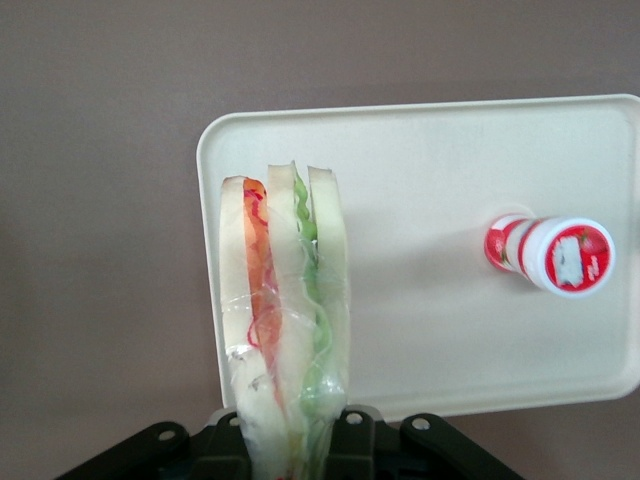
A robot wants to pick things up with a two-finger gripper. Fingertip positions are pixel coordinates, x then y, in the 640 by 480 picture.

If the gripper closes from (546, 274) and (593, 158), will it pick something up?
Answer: No

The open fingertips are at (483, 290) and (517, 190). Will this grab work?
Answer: No

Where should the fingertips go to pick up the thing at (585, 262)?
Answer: [[532, 301], [562, 201]]

